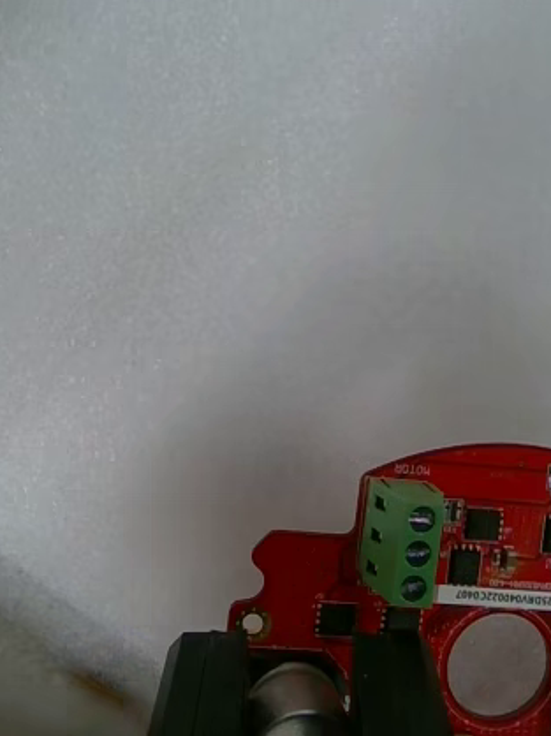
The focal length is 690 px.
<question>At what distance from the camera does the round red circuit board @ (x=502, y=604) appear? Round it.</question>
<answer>12cm.</answer>
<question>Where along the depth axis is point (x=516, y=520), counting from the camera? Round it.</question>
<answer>12cm.</answer>
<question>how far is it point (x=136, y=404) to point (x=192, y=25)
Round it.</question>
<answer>7cm.</answer>
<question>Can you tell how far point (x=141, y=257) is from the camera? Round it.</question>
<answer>13cm.</answer>
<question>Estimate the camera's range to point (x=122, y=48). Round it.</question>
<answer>12cm.</answer>
